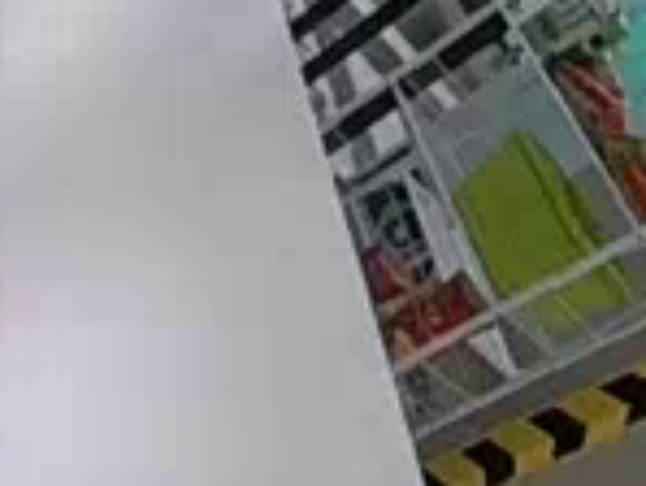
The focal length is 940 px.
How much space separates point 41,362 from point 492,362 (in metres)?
2.03

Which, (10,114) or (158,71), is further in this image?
(158,71)

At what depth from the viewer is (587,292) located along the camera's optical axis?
73.03 inches

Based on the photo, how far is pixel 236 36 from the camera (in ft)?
2.51

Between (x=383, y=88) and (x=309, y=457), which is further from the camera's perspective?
(x=383, y=88)

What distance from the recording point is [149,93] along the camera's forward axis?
1.828ft

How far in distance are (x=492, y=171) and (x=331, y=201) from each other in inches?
50.29

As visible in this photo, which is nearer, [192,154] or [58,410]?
[58,410]

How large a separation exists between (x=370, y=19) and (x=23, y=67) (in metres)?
2.44

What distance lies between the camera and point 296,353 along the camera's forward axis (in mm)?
531

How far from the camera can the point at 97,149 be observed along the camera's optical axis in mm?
465

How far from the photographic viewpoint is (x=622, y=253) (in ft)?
5.92

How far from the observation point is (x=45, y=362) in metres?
0.34

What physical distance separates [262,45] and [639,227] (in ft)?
3.47

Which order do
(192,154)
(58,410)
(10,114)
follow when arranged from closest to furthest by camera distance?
(58,410) → (10,114) → (192,154)

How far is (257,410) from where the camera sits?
460 mm

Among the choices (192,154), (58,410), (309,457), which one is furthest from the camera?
(192,154)

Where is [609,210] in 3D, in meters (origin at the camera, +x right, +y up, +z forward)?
(0.528, 0.058, 1.897)

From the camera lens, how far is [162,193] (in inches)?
19.65

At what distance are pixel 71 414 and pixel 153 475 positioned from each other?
0.04 meters

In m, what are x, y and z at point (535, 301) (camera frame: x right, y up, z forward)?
(0.385, -0.112, 1.840)

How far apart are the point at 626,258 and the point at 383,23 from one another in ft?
4.12

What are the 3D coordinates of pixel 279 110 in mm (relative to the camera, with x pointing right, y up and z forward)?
(-37, 104, 754)
